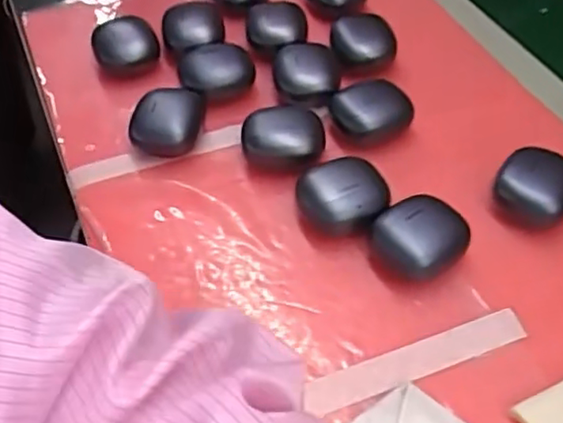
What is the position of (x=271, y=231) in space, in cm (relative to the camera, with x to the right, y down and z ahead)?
(-0.6, 1.3, 40.5)

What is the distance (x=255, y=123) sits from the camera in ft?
1.417

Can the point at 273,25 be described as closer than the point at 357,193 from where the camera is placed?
No

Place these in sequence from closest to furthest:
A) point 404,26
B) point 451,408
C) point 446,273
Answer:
point 451,408, point 446,273, point 404,26

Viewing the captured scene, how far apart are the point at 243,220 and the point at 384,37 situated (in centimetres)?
20.1

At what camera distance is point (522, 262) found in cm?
38.2

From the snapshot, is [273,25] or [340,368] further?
[273,25]

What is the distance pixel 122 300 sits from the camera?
10.20 inches

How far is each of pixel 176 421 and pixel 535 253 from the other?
0.254m

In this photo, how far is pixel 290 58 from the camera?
48.0cm

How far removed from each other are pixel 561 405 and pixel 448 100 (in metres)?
0.221

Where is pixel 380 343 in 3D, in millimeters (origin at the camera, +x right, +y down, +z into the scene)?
(56, 74, 356)

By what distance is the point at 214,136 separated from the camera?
1.534ft

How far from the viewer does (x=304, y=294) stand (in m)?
0.378

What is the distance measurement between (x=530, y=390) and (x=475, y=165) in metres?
0.151

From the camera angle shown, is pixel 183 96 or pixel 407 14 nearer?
pixel 183 96

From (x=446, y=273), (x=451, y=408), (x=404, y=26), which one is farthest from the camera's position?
(x=404, y=26)

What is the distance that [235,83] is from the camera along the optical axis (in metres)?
0.483

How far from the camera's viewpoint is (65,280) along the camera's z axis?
26.5 cm

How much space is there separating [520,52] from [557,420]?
0.297 metres

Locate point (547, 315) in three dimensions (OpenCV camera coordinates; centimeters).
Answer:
(15.4, 6.0, 36.4)

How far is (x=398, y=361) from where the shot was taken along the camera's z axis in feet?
1.147

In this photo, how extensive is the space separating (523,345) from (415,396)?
7.3 cm
